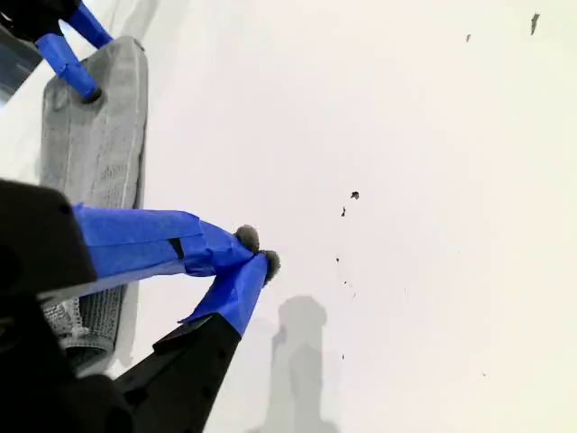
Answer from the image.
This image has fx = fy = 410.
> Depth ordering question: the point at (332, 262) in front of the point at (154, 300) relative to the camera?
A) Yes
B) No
A) Yes
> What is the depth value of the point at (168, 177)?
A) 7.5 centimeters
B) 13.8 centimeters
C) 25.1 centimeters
C) 25.1 centimeters
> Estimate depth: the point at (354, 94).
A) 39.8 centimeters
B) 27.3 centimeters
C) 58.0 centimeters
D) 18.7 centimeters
D) 18.7 centimeters
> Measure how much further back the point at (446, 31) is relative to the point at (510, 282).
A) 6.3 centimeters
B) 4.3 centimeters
B) 4.3 centimeters
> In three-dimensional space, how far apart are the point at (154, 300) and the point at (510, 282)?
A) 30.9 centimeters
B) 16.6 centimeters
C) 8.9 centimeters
B) 16.6 centimeters
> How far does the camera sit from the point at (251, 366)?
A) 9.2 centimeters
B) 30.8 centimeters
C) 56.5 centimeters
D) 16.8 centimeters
D) 16.8 centimeters
